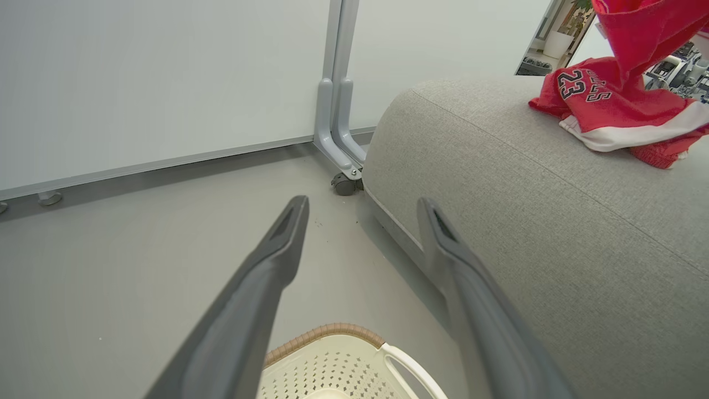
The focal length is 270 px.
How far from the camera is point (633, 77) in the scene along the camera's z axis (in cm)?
32.1

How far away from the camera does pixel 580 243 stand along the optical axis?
0.286 metres

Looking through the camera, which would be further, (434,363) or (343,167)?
(343,167)

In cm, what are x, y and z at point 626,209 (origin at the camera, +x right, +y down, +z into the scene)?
(28.4, 1.8, 27.3)

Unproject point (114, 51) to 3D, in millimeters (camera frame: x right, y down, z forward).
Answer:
(-397, -232, 423)

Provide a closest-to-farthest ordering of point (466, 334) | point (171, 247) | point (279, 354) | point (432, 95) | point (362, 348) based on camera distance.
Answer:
point (466, 334) < point (279, 354) < point (362, 348) < point (432, 95) < point (171, 247)

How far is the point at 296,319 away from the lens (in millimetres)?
462

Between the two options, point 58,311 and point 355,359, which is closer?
point 355,359

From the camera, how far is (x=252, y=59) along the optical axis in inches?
22.11

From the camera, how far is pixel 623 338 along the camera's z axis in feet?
0.860

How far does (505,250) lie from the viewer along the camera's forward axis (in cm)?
34.5

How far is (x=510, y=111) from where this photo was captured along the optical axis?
1.279 ft

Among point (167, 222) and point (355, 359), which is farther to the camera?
point (167, 222)

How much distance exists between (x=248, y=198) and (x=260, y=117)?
0.198 metres

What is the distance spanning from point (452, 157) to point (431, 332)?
1.057ft

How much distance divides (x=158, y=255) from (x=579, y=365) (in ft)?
2.185

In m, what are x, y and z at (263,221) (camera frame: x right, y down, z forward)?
(-0.207, 0.066, 0.607)

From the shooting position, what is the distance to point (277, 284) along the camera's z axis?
77 millimetres

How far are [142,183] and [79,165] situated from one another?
13.8 cm

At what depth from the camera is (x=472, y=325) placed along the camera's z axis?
6.3 cm

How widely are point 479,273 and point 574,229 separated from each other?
0.299 m

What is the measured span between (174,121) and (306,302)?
0.449 meters

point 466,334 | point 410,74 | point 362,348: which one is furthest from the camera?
point 410,74
